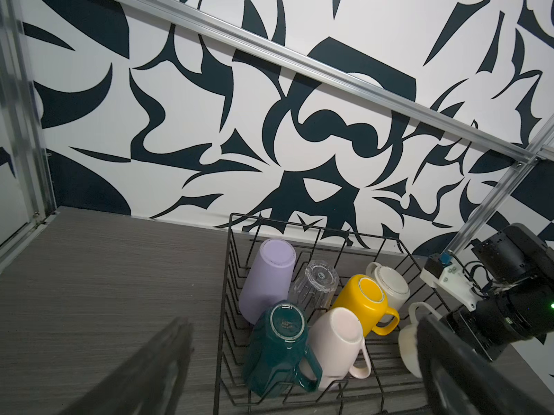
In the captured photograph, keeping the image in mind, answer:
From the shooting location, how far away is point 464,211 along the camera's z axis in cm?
74.6

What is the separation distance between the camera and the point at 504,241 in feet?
0.917

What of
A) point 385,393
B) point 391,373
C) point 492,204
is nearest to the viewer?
point 385,393

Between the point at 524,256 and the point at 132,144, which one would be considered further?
the point at 132,144

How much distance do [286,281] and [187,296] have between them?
20.1cm

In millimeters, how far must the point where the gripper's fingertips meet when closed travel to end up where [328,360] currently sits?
288

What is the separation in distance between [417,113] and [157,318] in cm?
65.5

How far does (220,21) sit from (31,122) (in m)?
0.379

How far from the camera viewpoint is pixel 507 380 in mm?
57

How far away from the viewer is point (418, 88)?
0.506 m

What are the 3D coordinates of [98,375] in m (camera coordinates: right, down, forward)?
(-0.232, 0.205, 0.342)

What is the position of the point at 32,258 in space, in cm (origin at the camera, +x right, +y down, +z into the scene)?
(-40.5, 7.8, 44.0)

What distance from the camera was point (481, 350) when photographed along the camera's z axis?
0.294 metres

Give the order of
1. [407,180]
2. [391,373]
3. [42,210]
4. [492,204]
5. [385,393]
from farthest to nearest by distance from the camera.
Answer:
[492,204]
[407,180]
[42,210]
[391,373]
[385,393]

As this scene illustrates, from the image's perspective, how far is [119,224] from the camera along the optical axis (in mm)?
544

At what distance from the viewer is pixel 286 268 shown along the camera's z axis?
0.362m

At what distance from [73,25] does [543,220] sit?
1.159 m

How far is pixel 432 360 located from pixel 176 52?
0.532m

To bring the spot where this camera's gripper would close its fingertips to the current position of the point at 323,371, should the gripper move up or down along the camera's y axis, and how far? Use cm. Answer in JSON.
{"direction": "down", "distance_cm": 17.3}

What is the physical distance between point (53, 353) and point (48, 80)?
0.412m

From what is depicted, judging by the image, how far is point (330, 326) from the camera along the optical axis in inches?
12.98

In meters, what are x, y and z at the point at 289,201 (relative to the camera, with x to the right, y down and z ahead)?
(0.040, -0.016, 0.640)

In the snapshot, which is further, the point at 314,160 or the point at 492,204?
the point at 492,204

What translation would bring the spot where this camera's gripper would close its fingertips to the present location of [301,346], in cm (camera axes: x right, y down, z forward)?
(2.3, 11.7, 20.3)

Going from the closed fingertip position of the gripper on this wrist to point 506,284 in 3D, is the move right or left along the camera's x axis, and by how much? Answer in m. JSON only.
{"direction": "right", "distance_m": 0.300}

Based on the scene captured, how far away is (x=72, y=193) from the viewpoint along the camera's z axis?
0.559 m

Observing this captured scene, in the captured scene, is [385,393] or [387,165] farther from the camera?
[387,165]
